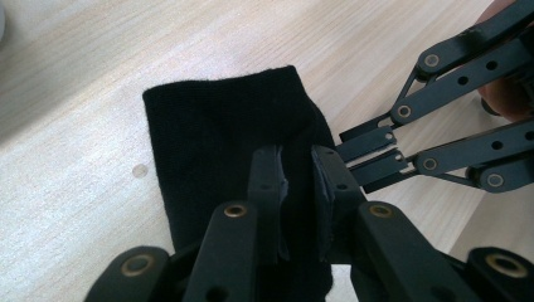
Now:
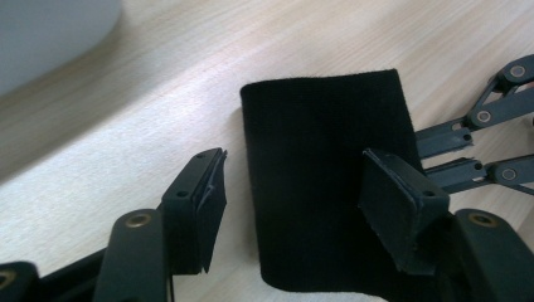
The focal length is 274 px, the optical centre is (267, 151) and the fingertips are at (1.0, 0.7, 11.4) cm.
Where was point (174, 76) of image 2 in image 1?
[80, 89]
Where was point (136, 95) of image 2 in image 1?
[38, 113]
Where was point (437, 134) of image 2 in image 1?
[364, 132]
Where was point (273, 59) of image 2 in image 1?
[193, 61]
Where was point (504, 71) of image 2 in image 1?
[419, 61]
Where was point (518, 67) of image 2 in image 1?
[432, 56]
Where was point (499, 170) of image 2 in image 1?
[420, 160]
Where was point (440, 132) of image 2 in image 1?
[367, 130]
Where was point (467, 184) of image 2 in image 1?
[398, 174]
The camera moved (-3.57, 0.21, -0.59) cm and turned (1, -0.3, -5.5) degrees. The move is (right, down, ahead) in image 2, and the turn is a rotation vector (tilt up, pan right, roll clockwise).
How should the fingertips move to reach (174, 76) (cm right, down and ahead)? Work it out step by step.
In image 1: (80, 89)
Lens distortion: small
Corrected for the turn = (80, 89) rotated by (-1, 0.3, 5.5) degrees = (89, 77)
Parallax in x = 89 - 174 = -85 px
Pixels from centre = 89 - 267 = -178 px
Depth = (focal length · move right - pixels from centre · move ahead) / parallax = (274 · (-3.57) - (-178) · (-0.59)) / (-85) = (-978.18 - 105.02) / (-85) = -1083.2 / (-85) = 12.7 cm
Right of the camera = (x - centre x) · depth / focal length = (174 - 267) · 12.7 / 274 = -4.3 cm
Down from the camera = (y - centre y) · depth / focal length = (76 - 151) · 12.7 / 274 = -3.5 cm
Offset = (right, down, depth) - fingertips = (-4.3, -3.5, 12.7) - (1.0, 0.7, 11.4) = (-5.3, -4.2, 1.3) cm
Between the fingers? no
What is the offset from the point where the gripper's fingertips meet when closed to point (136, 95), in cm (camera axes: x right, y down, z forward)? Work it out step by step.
In image 1: (38, 113)
Lens distortion: small
Corrected for the turn = (38, 113) rotated by (-1, 0.3, 5.5) degrees = (46, 96)
Parallax in x = 46 - 136 = -90 px
Pixels from centre = 46 - 267 = -221 px
Depth = (focal length · move right - pixels from centre · move ahead) / parallax = (274 · (-3.57) - (-221) · (-0.59)) / (-90) = (-978.18 - 130.39) / (-90) = -1108.57 / (-90) = 12.3 cm
Right of the camera = (x - centre x) · depth / focal length = (136 - 267) · 12.3 / 274 = -5.9 cm
Down from the camera = (y - centre y) · depth / focal length = (95 - 151) · 12.3 / 274 = -2.5 cm
Offset = (right, down, depth) - fingertips = (-5.9, -2.5, 12.3) - (1.0, 0.7, 11.4) = (-6.9, -3.2, 0.9) cm
Between the fingers? no
